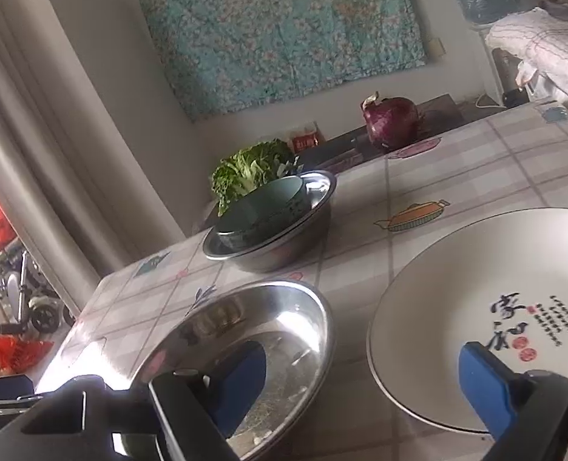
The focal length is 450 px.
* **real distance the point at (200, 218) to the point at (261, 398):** 1.89 meters
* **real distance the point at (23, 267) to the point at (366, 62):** 1.88 meters
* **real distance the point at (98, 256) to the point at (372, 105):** 1.49 meters
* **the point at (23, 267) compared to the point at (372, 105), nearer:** the point at (372, 105)
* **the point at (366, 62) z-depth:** 2.05 meters
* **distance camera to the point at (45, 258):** 1.71 meters
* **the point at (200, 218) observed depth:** 2.16 meters
